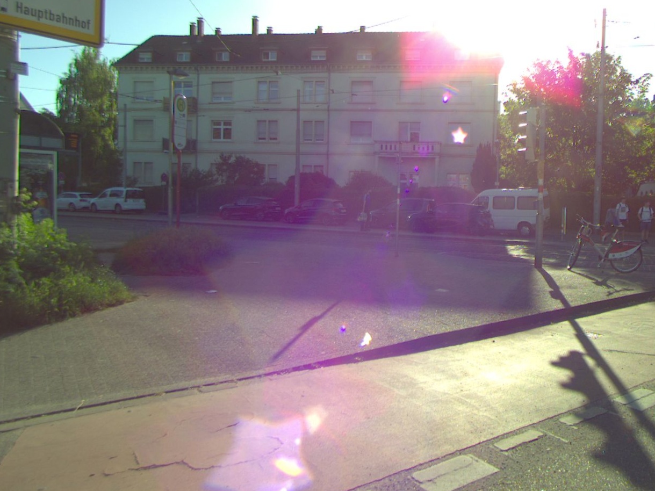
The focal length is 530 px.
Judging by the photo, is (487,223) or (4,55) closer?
(4,55)

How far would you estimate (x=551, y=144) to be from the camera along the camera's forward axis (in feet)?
95.2

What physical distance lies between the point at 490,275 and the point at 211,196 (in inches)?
1258

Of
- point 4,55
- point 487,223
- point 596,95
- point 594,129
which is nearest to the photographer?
point 4,55

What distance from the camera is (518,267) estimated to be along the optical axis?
10.3 meters

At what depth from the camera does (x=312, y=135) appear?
48.5 m

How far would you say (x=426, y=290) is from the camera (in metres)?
8.08

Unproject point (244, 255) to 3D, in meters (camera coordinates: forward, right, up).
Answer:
(11.68, -1.73, -0.20)

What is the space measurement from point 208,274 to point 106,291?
7.26ft

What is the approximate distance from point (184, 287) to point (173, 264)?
1793 millimetres

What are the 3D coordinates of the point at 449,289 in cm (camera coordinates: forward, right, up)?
(814, 189, -66)

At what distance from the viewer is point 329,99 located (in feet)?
156

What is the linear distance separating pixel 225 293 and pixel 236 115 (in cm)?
4453

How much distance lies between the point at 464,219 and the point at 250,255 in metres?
13.1

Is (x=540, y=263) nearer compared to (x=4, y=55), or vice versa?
(x=4, y=55)

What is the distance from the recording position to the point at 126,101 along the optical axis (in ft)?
172

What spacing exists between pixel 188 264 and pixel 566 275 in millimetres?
6815

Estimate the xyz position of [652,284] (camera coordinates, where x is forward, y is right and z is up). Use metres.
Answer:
(8.30, 5.36, -0.65)

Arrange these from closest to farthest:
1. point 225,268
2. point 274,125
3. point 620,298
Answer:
point 620,298 < point 225,268 < point 274,125

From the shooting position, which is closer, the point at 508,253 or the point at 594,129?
the point at 508,253

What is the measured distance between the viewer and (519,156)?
100 feet

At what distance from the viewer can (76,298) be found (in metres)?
6.83

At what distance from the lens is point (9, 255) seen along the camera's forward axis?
22.4ft
